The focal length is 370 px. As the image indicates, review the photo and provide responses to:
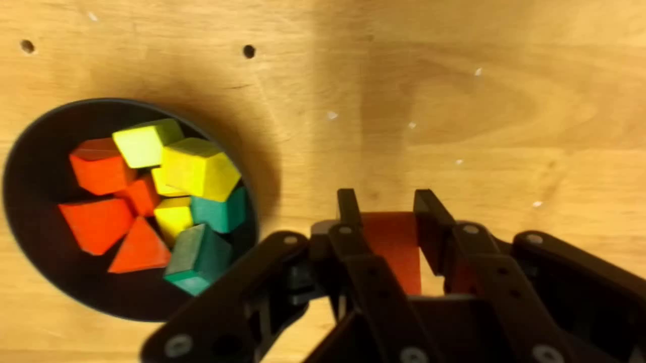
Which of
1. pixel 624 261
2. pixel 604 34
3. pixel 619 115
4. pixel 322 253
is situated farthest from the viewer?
pixel 624 261

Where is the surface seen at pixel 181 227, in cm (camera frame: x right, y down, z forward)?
(-11.2, 3.4, 29.1)

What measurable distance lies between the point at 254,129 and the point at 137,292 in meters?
0.17

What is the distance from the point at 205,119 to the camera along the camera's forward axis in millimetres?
287

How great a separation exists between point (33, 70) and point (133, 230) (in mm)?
137

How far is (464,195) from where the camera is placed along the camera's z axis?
0.31 meters

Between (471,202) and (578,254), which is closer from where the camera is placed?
(578,254)

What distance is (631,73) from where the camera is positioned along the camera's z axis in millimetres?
270

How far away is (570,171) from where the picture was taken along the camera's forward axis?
302 mm

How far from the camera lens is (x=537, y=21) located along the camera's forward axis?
0.26 meters

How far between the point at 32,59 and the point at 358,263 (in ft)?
0.99

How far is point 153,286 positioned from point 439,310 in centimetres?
28.8

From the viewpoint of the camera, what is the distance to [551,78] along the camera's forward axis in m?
0.27

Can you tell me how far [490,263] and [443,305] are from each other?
1.9 centimetres

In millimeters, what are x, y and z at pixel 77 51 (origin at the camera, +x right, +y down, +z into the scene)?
(-178, -96, 267)

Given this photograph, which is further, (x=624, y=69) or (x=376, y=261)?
(x=624, y=69)

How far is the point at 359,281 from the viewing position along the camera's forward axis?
9.2 centimetres

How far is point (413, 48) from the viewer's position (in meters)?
0.27

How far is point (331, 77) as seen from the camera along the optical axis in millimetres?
273

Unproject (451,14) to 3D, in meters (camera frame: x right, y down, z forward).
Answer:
(0.088, -0.117, 0.256)

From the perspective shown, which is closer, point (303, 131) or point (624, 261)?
point (303, 131)

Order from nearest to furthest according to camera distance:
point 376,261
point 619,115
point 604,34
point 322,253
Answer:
1. point 376,261
2. point 322,253
3. point 604,34
4. point 619,115

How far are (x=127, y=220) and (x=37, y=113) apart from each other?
0.11 m
